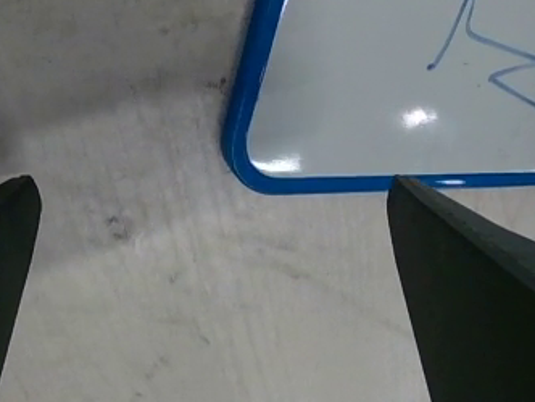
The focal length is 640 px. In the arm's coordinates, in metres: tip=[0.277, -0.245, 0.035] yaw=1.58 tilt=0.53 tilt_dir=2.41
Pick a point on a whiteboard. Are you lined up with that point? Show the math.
Whiteboard: pixel (492, 7)
Going straight down, the gripper lands at: (154, 143)
Error right in the picture ≈ 0.104 m
Error up in the picture ≈ 0.027 m
Picture right, in the arm's axes = (cos(yaw), sin(yaw)) = (cos(1.58), sin(1.58)) = (-0.009, 1.000)
Picture up, in the arm's axes = (-sin(yaw), cos(yaw)) = (-1.000, -0.009)
Move = error right · picture right + error up · picture up = 0.104 · (-0.009, 1.000) + 0.027 · (-1.000, -0.009) = (-0.028, 0.104) m
Target = tip + move = (0.277, -0.245) + (-0.028, 0.104) = (0.249, -0.141) m
Distance to move = √((-0.028)² + 0.104²) = 0.108 m
Lined up (within 0.02 m)? 0.108 ≥ 0.02, so no
